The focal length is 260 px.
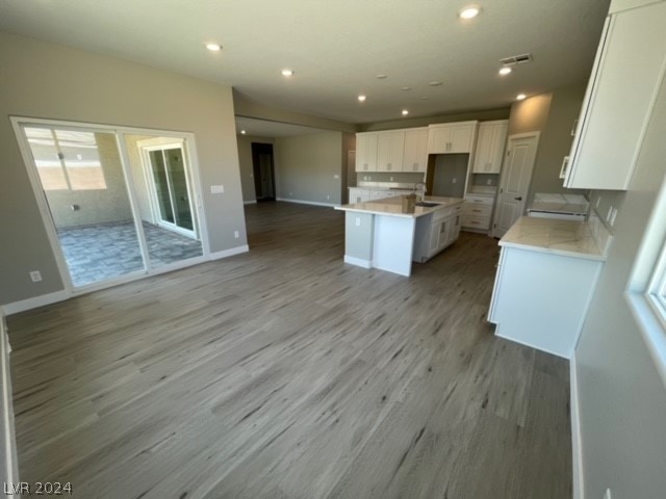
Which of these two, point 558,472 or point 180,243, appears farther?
point 180,243

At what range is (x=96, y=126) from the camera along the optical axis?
3.13 m

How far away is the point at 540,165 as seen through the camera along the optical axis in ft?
15.6

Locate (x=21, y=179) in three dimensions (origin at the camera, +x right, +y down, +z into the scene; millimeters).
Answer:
(-3234, -729, 2746)

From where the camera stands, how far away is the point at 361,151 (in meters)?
8.11

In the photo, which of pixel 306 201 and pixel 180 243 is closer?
pixel 180 243

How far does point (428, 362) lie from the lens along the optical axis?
2.17 meters

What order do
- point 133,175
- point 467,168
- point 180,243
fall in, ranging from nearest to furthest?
point 133,175
point 180,243
point 467,168

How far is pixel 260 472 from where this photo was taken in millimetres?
1383

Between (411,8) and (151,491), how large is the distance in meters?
3.60

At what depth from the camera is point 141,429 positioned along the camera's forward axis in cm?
161

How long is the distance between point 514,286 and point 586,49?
9.01 ft

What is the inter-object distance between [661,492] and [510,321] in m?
1.88

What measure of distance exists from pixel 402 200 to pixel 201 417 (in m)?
4.19

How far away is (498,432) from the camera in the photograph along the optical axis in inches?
62.4

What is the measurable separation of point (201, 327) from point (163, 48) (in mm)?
3018

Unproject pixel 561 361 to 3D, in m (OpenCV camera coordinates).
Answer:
(1.90, 0.93, 2.21)

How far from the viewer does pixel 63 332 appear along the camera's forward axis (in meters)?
2.56

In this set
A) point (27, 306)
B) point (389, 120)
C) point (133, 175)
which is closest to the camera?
point (27, 306)

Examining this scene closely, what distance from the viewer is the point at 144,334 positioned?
254 centimetres

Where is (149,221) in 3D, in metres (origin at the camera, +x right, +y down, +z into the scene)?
(-2.92, -0.44, 4.21)

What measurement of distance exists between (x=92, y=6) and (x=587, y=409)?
4452 mm

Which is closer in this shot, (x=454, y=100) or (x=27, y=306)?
(x=27, y=306)
